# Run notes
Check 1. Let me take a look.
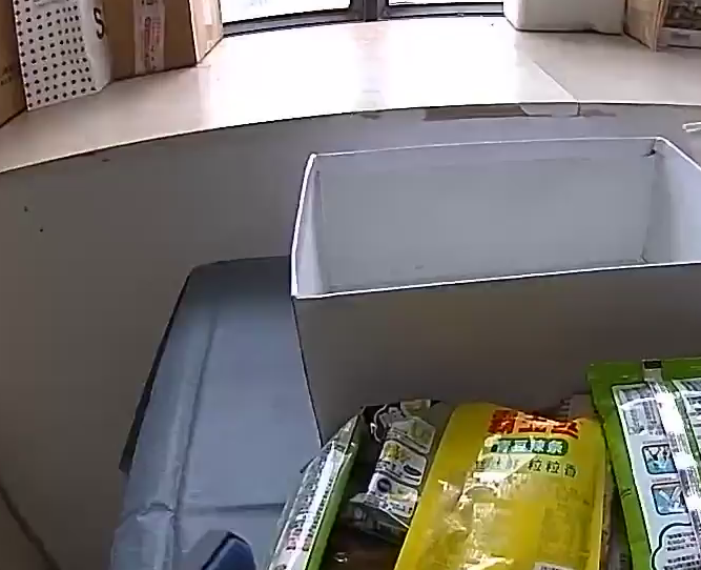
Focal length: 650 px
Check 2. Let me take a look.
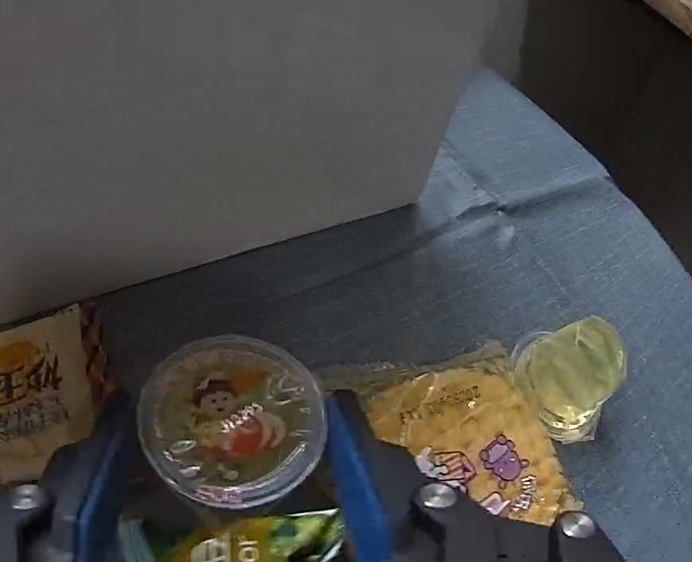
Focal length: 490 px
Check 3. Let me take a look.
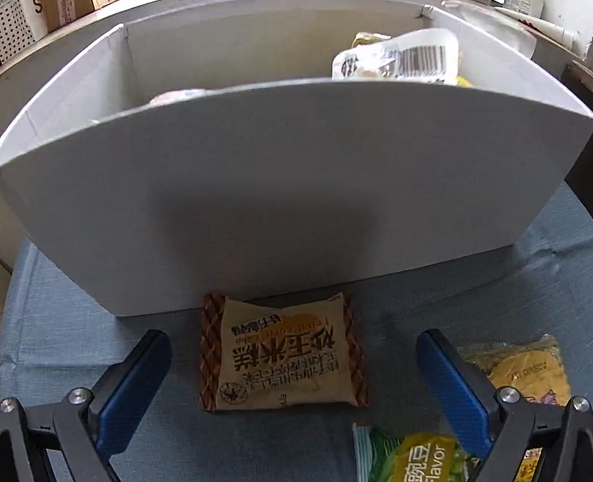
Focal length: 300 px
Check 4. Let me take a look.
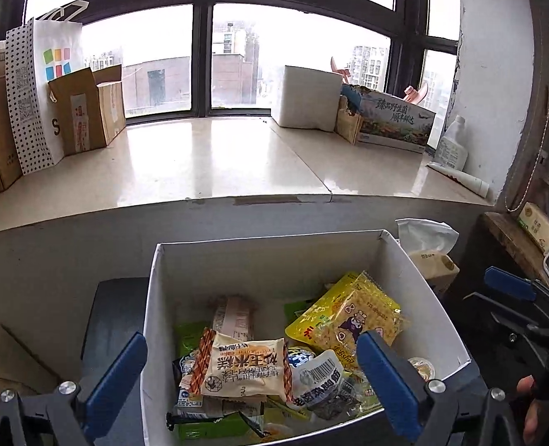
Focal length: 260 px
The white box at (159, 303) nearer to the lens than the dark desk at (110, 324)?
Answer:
Yes
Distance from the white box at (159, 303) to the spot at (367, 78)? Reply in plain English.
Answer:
101.2 cm
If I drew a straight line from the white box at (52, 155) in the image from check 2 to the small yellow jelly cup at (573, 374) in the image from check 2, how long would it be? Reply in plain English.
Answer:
Estimated: 18.9 cm.
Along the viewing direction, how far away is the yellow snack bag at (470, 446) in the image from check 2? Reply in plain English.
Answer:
Maybe 13.9 cm.
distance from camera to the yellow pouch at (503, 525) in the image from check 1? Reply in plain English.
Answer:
The yellow pouch at (503, 525) in the image from check 1 sits about 26.6 cm away.
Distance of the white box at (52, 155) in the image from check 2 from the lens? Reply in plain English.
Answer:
The depth is 10.2 cm.
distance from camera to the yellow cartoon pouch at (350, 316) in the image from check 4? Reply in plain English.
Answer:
Depth: 24.6 cm.
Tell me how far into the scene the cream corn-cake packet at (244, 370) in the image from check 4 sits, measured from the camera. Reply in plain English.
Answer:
16.9 cm or so.
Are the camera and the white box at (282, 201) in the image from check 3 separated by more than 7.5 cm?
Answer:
Yes
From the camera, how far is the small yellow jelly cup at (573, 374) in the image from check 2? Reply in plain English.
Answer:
I'd estimate 17.4 cm.
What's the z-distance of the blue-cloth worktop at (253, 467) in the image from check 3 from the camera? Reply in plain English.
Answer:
Around 11.0 cm.
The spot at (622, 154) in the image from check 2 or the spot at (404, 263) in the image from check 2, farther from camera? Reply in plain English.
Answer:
It's the spot at (622, 154) in the image from check 2.
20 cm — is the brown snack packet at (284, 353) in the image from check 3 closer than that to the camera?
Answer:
Yes
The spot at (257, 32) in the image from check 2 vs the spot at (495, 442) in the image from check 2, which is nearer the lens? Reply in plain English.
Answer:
The spot at (257, 32) in the image from check 2.
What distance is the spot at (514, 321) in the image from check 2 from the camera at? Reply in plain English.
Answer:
Around 19.6 cm.
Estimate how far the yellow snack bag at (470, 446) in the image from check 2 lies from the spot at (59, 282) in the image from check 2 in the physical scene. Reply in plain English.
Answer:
They're about 14.0 cm apart.
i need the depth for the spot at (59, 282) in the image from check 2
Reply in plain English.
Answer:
Roughly 13.9 cm from the viewpoint.
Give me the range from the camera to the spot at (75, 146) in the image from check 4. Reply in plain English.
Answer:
It's roughly 46.7 cm from the lens.
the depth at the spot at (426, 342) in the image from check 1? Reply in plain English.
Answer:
I'd estimate 33.8 cm.
